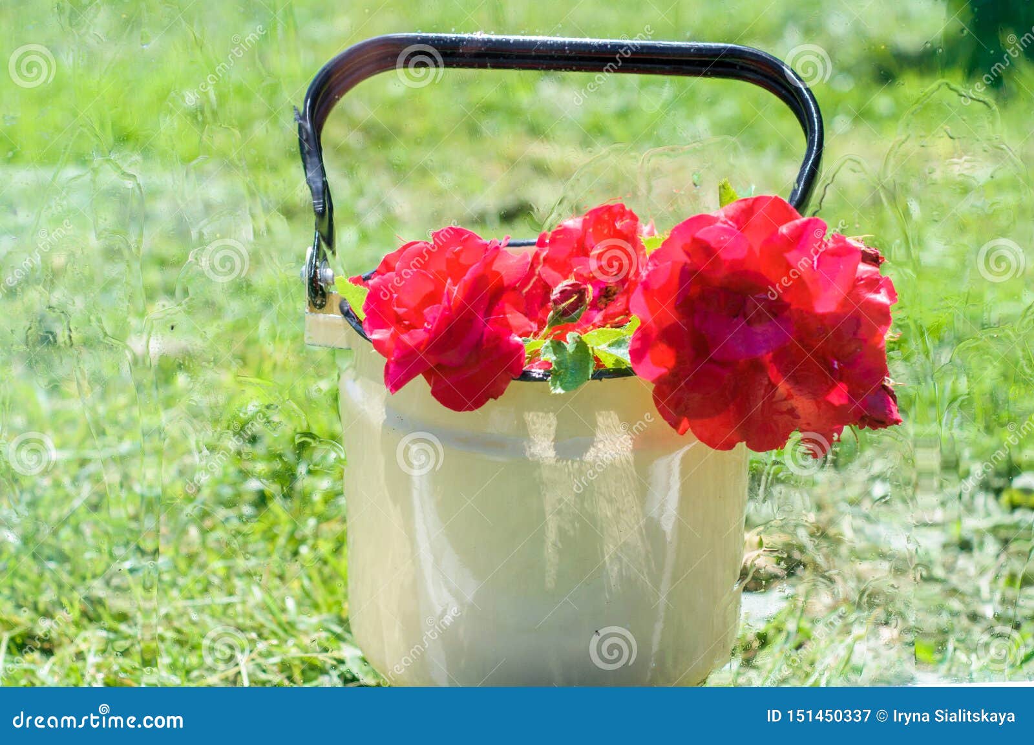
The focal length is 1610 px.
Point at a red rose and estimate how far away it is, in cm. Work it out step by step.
Position in the image: (762, 329)
Edges: (638, 287), (886, 370)
Span in pixels = √((886 − 638)² + (370 − 287)²) = 262 px
Real span ≈ 10.0 cm
Distance = focal length × real span / span in pixels = 1610 × 10.0 / 262 = 61.5 cm
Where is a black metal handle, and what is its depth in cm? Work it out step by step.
Position in the image: (535, 59)
Edges: (299, 117), (787, 67)
Span in pixels = √((787 − 299)² + (117 − 67)²) = 491 px
Real span ≈ 22.1 cm
Distance = focal length × real span / span in pixels = 1610 × 22.1 / 491 = 72.5 cm
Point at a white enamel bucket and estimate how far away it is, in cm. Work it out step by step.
Position in the image: (534, 462)
Edges: (503, 38), (549, 684)
Span in pixels = √((549 − 503)² + (684 − 38)²) = 648 px
Real span ≈ 27.2 cm
Distance = focal length × real span / span in pixels = 1610 × 27.2 / 648 = 67.6 cm
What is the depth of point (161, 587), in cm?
92.8
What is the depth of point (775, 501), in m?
0.96
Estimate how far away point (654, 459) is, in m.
0.66
